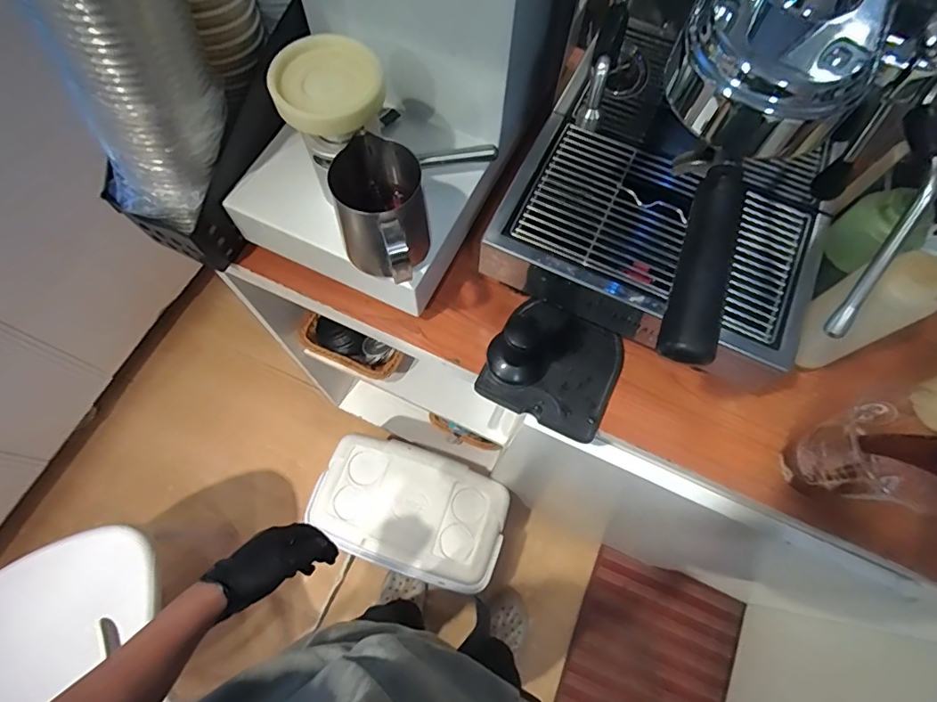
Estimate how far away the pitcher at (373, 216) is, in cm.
42.0
